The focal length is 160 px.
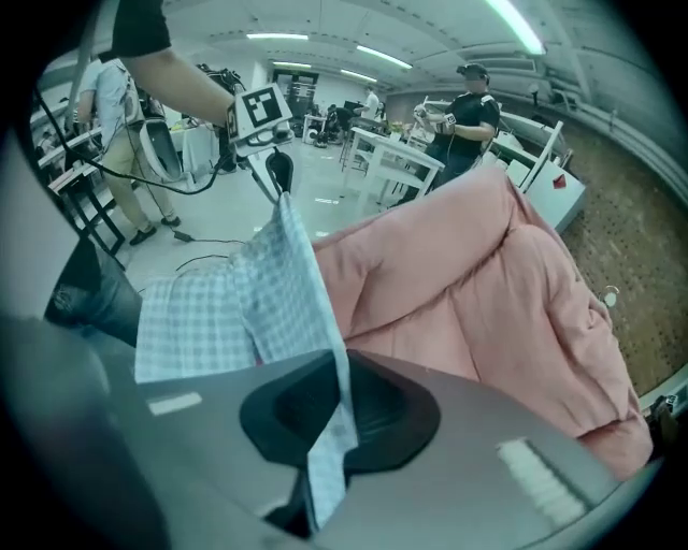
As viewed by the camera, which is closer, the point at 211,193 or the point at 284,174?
the point at 284,174

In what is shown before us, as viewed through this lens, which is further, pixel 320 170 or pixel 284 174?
pixel 320 170

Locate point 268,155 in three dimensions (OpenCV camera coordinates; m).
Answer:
(-0.137, -0.201, 0.231)

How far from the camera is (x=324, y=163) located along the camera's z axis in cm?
261.6

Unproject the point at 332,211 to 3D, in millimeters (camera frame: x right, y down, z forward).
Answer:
(-150, -614, 1614)

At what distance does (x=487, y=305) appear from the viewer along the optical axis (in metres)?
0.20

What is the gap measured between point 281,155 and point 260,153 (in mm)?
37

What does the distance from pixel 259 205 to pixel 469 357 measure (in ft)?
5.75

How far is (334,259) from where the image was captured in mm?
273

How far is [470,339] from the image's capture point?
224mm

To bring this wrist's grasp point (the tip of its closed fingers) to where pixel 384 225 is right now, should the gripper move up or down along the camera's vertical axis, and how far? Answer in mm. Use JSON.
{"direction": "up", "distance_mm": 128}

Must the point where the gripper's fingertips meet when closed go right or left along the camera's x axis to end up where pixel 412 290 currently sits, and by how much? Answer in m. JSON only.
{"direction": "right", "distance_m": 0.129}

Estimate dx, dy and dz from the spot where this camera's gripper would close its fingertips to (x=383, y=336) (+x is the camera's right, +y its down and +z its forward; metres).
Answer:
(0.079, 0.081, 0.202)

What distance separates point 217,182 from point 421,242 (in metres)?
2.36

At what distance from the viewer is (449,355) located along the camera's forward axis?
23.9 cm

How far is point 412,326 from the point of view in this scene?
285mm

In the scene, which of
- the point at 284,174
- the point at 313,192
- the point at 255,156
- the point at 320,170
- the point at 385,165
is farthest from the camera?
the point at 320,170

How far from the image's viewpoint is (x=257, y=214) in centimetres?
130.1

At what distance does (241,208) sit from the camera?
4.263ft

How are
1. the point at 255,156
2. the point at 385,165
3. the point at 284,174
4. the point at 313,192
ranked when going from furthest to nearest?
the point at 313,192 → the point at 385,165 → the point at 284,174 → the point at 255,156

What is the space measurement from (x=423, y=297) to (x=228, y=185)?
2.23 metres

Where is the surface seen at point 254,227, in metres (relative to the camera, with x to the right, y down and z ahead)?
(-0.755, -0.352, 1.191)

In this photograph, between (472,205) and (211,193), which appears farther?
(211,193)

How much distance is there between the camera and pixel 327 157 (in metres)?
2.97

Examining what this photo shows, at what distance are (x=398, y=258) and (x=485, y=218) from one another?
0.559ft

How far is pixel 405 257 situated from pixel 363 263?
7.2 cm

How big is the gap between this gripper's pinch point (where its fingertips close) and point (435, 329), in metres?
0.23
